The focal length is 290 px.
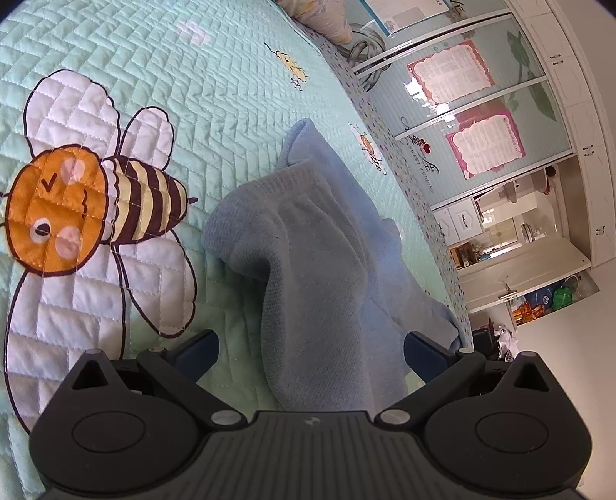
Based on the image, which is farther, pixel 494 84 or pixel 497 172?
pixel 497 172

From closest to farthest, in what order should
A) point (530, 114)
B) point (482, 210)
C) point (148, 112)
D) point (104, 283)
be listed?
1. point (104, 283)
2. point (148, 112)
3. point (530, 114)
4. point (482, 210)

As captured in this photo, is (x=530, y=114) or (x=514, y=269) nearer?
(x=530, y=114)

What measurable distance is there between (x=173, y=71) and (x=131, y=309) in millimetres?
199

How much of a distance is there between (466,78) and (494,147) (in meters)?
0.629

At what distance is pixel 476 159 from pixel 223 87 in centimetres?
243.7

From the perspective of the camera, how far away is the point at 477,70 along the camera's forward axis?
5.360ft

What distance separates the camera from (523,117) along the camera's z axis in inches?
66.08

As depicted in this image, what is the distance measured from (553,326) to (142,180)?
3.120m

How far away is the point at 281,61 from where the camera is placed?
0.397 meters

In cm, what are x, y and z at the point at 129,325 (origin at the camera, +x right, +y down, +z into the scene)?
(-8.3, 2.7, 11.1)

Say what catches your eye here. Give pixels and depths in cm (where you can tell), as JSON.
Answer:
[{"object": "wardrobe doors", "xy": [473, 127], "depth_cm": 190.4}, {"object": "crumpled blue socks", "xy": [308, 250]}]

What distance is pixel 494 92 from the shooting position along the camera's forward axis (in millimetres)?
1674

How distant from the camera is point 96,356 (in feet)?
0.231

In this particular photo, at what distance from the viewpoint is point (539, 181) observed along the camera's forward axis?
2.098 m

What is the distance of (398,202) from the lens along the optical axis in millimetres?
714

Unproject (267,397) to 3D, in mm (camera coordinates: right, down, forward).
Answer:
(-28, 82, 165)

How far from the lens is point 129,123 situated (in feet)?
0.444
